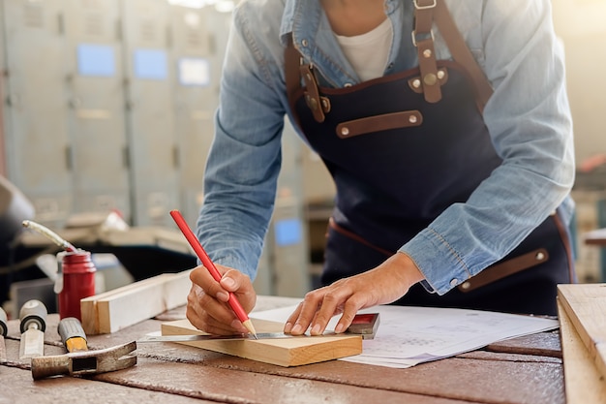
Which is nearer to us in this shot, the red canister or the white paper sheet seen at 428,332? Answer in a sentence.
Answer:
Comparing how far the red canister and the white paper sheet seen at 428,332 are from the camera, the nearer is the white paper sheet.
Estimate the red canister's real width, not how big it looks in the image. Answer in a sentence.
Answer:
To grasp the red canister, the gripper must open about 0.06 meters.
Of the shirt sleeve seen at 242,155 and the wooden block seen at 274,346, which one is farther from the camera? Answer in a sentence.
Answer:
Of the wooden block seen at 274,346 and the shirt sleeve seen at 242,155, the more distant from the viewpoint is the shirt sleeve.
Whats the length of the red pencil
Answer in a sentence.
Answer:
At its longest, the red pencil measures roughly 0.20 meters.
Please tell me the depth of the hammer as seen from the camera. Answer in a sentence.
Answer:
From the viewpoint of this photo, the hammer is 1.40 meters away.
